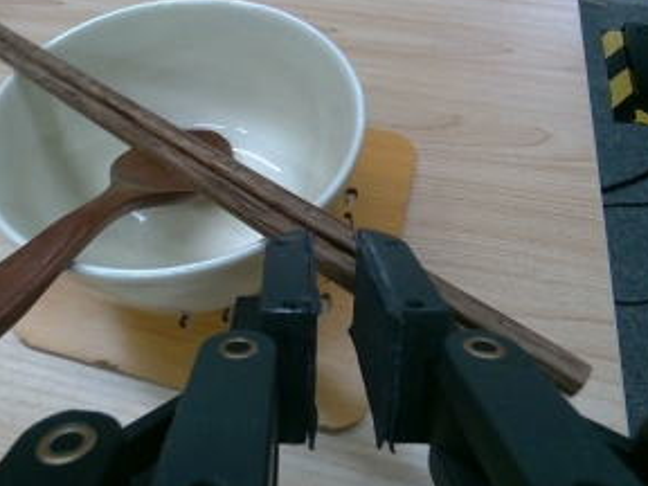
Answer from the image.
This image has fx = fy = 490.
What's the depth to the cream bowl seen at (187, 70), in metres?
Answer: 0.194
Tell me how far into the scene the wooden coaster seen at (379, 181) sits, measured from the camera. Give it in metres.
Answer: 0.222
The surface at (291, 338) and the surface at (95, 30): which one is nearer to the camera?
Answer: surface at (291, 338)
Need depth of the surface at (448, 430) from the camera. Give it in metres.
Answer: 0.073
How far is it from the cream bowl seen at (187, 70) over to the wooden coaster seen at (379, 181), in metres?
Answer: 0.094
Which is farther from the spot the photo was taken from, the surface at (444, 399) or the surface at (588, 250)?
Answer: surface at (588, 250)
